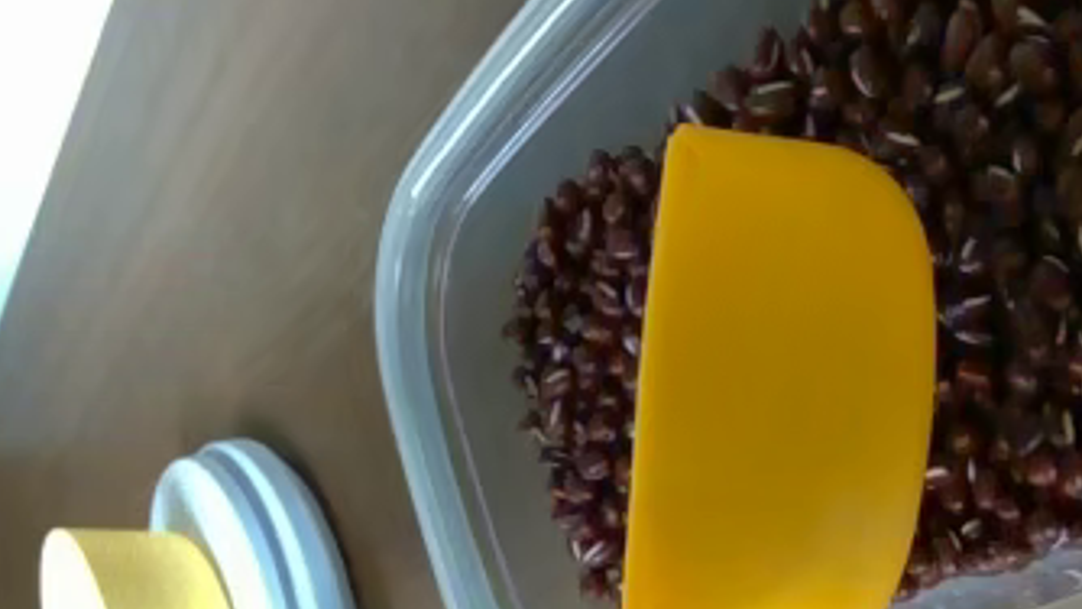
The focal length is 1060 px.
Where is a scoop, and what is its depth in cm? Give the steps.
Pixel: (788, 335)
Edge pixels: (636, 449), (920, 473)
Size in the image = sqrt((920 - 636)**2 + (473 - 449)**2) = 285 px
Actual size ~ 2.9 cm
Distance = focal length * actual size / size in the image = 1060 * 2.9 / 285 = 10.8 cm
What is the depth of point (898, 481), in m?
0.105
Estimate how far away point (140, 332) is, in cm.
58.0
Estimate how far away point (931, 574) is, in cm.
17.3
